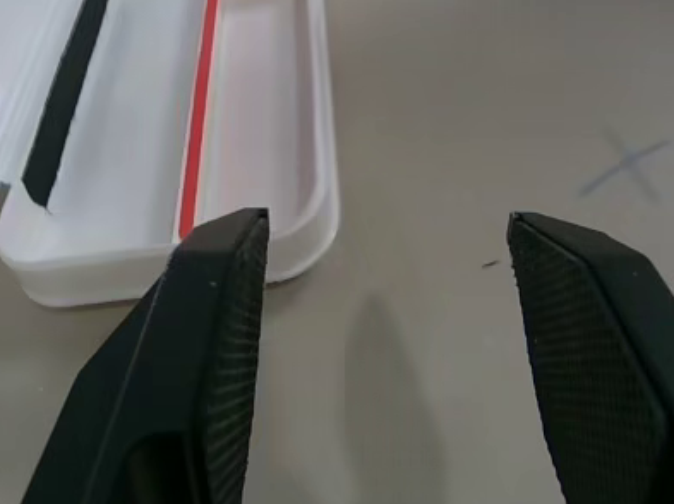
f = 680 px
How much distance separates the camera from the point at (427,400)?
146 mm

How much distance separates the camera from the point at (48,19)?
215 mm

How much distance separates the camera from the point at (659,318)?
69 mm

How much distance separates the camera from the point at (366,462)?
139 mm

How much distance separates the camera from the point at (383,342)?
155 mm

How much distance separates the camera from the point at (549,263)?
85 mm

